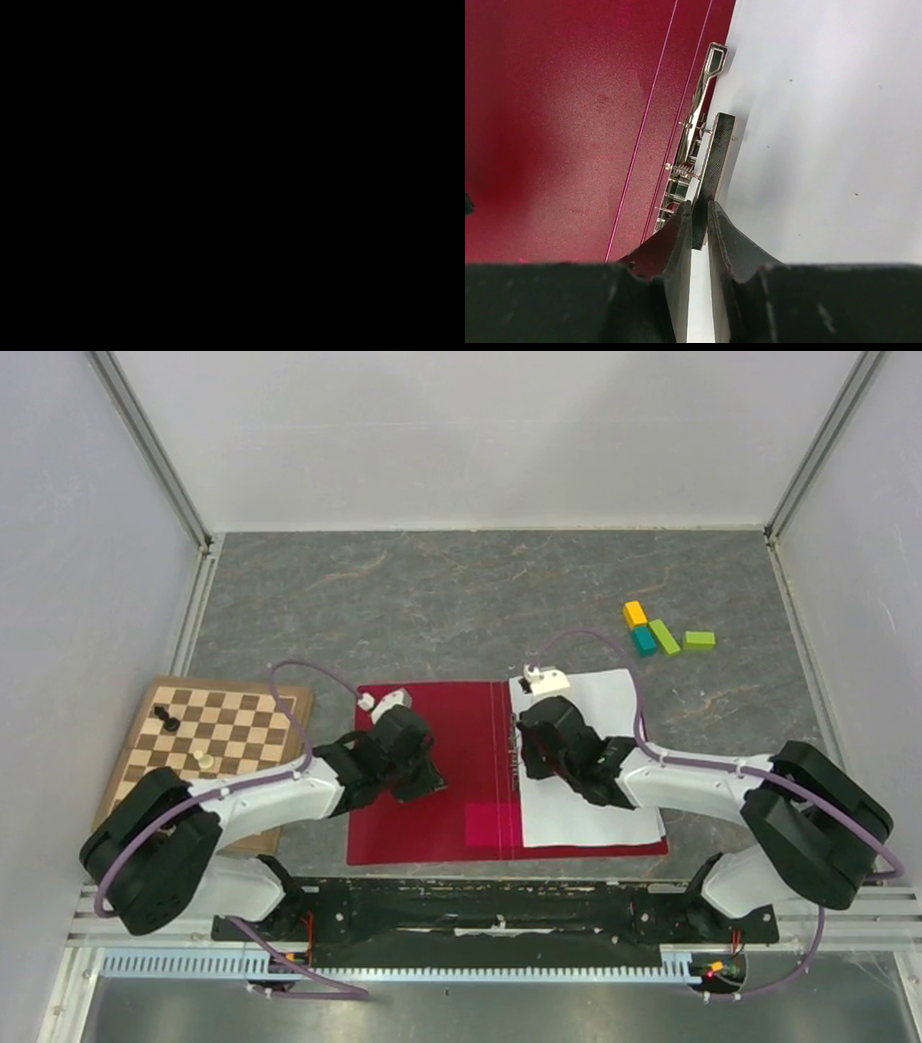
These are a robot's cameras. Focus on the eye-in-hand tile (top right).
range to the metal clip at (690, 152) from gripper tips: 0.03 metres
